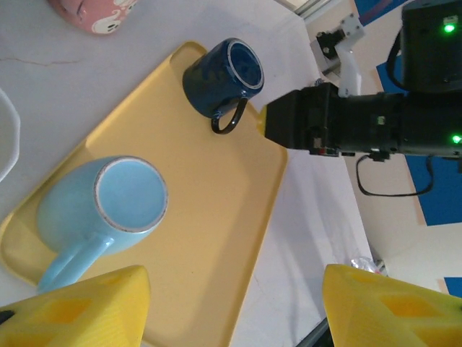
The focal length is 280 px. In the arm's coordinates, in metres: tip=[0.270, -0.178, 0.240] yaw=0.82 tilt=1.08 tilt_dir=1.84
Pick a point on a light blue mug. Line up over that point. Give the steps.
Light blue mug: pixel (108, 206)
Going straight down, the gripper lands at: (55, 288)
Offset right in the image ≈ -0.002 m
Offset up in the image ≈ 0.051 m
Image right, in the arm's axes = (cos(yaw), sin(yaw)) = (cos(0.82), sin(0.82)) = (0.682, 0.731)
Image up, in the arm's axes = (-sin(yaw), cos(yaw)) = (-0.731, 0.682)
Move = offset right * image right + offset up * image up = -0.002 * (0.682, 0.731) + 0.051 * (-0.731, 0.682) = (-0.039, 0.033) m
New position = tip + move = (0.270, -0.178) + (-0.039, 0.033) = (0.231, -0.145) m
Length of the move = sqrt((-0.039)^2 + 0.033^2) = 0.051 m
Lined up before moving (within 0.02 m)? 0.051 >= 0.02, so no
